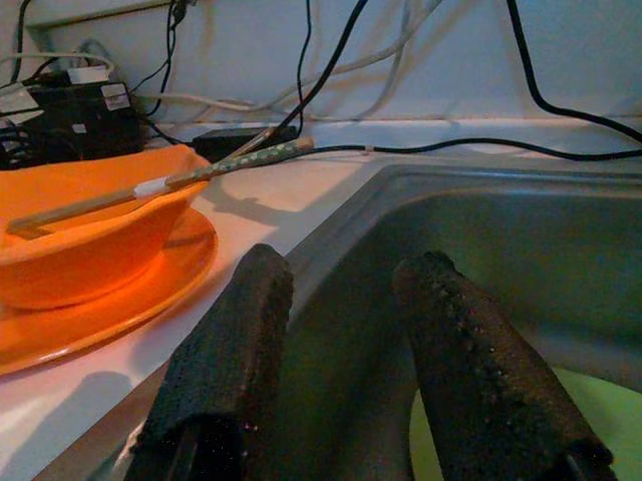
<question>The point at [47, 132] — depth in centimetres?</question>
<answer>~56.6 centimetres</answer>
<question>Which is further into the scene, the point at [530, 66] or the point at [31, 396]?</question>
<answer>the point at [530, 66]</answer>
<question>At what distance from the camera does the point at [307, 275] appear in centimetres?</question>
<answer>~25.5 centimetres</answer>
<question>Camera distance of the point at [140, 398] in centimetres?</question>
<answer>~16.9 centimetres</answer>
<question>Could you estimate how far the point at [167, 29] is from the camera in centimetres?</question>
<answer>~54.7 centimetres</answer>
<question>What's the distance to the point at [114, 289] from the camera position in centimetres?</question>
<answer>~23.0 centimetres</answer>
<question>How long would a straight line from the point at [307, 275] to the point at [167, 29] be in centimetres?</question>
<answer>~47.1 centimetres</answer>
